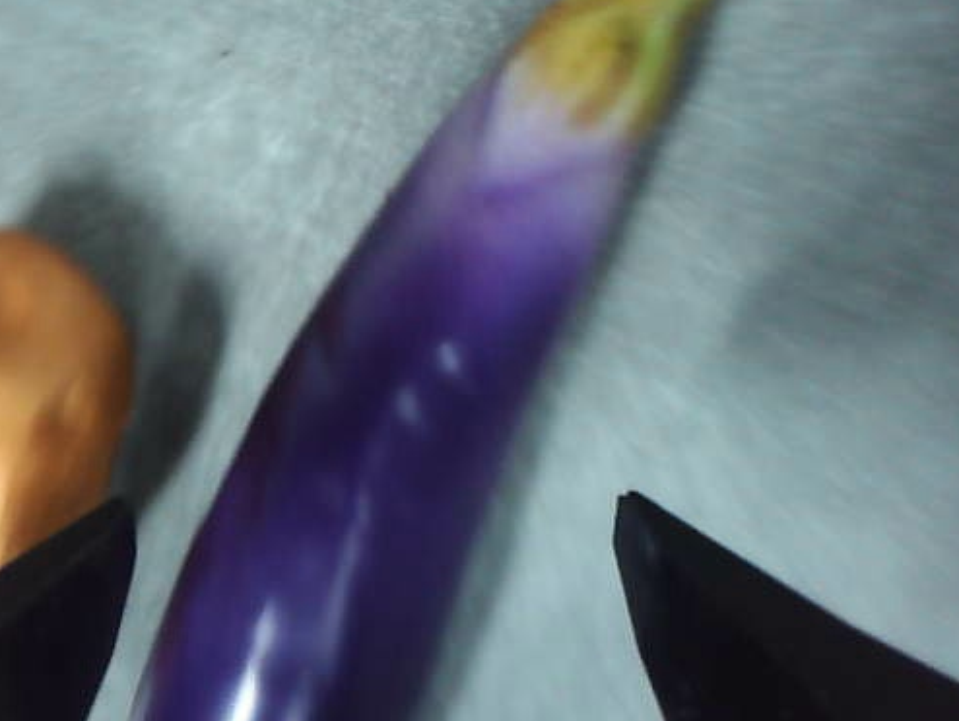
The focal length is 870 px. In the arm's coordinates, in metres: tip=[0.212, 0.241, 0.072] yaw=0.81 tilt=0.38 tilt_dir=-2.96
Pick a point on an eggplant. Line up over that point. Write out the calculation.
Eggplant: at (389, 414)
Spot straight below the gripper: (388, 515)
Error right in the image ≈ -0.001 m
Error up in the image ≈ 0.014 m
Image right, in the arm's axes = (cos(yaw), sin(yaw)) = (cos(0.81), sin(0.81)) = (0.689, 0.724)
Image up, in the arm's axes = (-sin(yaw), cos(yaw)) = (-0.724, 0.689)
Move = error right · image right + error up · image up = -0.001 · (0.689, 0.724) + 0.014 · (-0.724, 0.689) = (-0.011, 0.009) m
New position = tip + move = (0.212, 0.241) + (-0.011, 0.009) = (0.201, 0.250) m
Length of the move = √((-0.011)² + 0.009²) = 0.014 m
Lined up before moving (within 0.02 m)? 0.014 < 0.02, so yes
